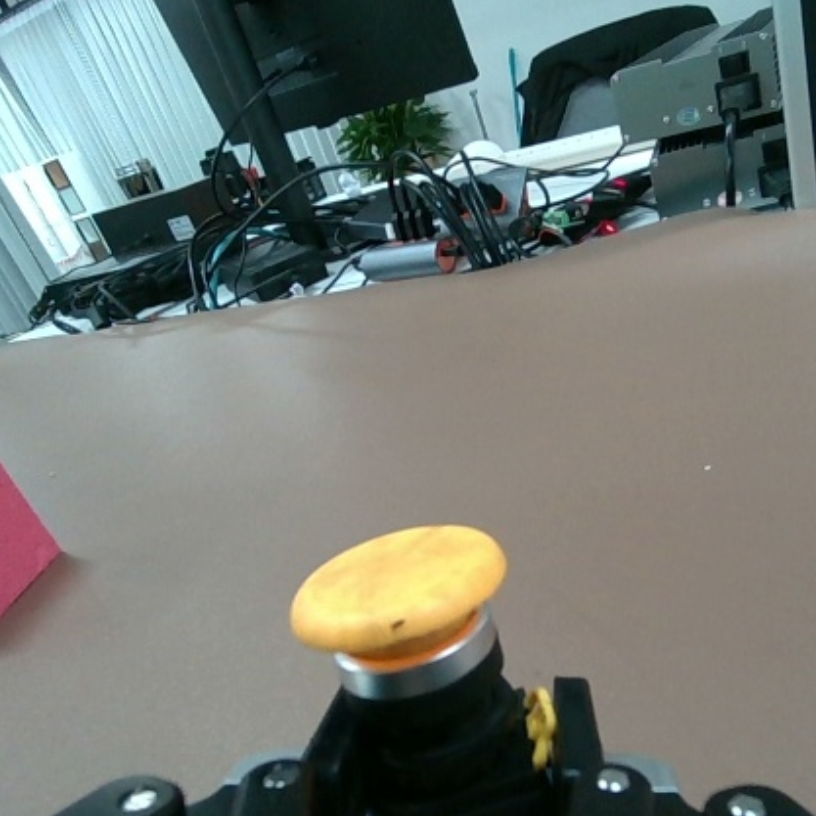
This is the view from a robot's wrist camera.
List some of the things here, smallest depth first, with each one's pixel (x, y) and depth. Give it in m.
1. gray metal box: [674, 89], 0.567 m
2. gray metal box: [687, 173], 0.597 m

